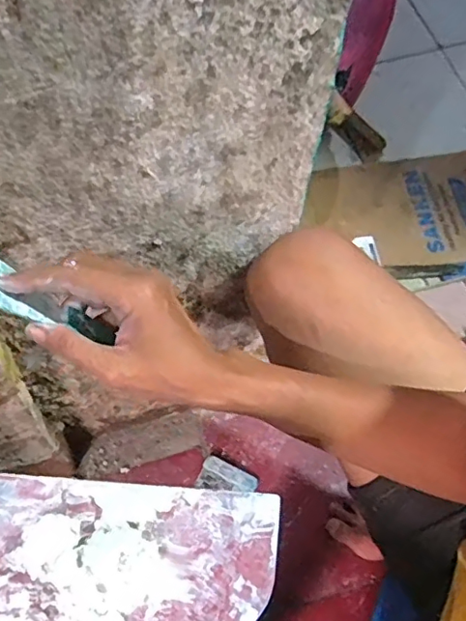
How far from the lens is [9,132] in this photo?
346mm

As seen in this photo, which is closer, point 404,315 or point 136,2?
point 136,2

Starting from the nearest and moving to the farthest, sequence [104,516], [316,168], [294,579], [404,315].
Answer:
[104,516], [404,315], [294,579], [316,168]

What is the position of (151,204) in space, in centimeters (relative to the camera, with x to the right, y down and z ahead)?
(-6.2, -7.7, 43.3)

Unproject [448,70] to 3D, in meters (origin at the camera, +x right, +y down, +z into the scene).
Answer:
(0.465, -0.510, 1.334)

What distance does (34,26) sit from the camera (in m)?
0.30

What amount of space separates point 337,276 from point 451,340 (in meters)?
0.12

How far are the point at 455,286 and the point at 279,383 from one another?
0.68m

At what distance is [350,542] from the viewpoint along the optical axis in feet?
2.31

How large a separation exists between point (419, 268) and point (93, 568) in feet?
3.19

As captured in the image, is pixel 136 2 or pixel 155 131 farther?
pixel 155 131

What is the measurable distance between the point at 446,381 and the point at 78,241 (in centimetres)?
30.9

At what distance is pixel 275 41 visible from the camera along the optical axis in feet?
1.17

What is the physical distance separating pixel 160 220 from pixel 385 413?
0.736 feet

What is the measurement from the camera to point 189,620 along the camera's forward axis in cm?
25.6

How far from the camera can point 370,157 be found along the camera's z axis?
1.20 meters

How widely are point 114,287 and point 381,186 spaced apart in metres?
0.96

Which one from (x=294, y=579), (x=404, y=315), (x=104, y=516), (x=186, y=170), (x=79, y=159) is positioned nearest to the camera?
(x=104, y=516)

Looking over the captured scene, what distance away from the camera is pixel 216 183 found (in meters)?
0.44

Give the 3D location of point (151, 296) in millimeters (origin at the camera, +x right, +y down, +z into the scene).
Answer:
(-49, -7, 336)

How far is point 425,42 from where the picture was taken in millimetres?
1345

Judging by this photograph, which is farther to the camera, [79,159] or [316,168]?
[316,168]

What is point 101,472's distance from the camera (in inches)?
28.83
